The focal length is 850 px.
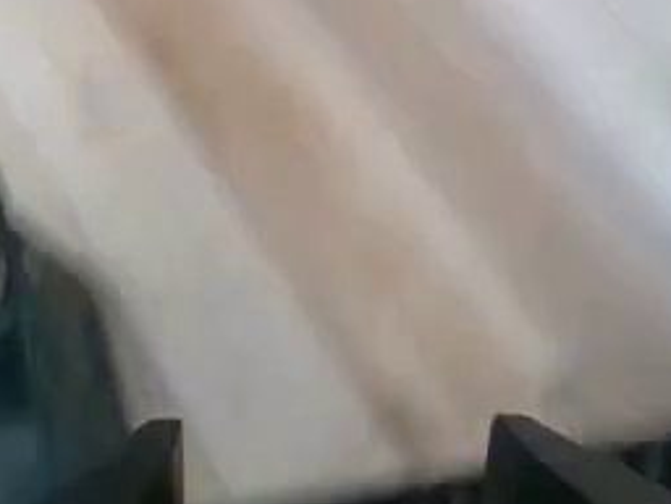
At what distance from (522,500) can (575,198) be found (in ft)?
0.449

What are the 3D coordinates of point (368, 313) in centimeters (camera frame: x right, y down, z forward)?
(0.8, 1.7, 23.1)

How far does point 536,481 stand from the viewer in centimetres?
9.0

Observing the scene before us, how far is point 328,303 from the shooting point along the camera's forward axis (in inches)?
9.28

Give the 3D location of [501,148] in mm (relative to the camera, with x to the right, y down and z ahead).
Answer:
(42, -26, 227)

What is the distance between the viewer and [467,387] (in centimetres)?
21.9

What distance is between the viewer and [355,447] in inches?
8.89

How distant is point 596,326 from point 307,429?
79mm

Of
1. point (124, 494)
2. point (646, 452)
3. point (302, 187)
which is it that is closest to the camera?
point (124, 494)

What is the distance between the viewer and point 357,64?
9.69 inches

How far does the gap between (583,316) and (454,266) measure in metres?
0.034

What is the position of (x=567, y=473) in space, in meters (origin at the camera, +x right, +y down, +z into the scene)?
(0.023, 0.022, 0.087)

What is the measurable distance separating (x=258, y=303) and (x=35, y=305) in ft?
0.209

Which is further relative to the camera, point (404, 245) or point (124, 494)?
point (404, 245)

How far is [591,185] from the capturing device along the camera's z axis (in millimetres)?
218

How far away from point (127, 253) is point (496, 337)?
0.116 meters

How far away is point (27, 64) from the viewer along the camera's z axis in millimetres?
290

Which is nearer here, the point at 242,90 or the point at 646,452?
the point at 646,452

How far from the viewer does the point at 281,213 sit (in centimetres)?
24.6

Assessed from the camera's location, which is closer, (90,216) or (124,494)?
(124,494)

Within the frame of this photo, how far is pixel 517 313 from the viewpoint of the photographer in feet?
0.715

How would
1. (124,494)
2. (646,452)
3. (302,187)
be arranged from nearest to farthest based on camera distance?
(124,494) < (646,452) < (302,187)

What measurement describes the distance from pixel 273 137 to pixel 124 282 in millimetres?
65
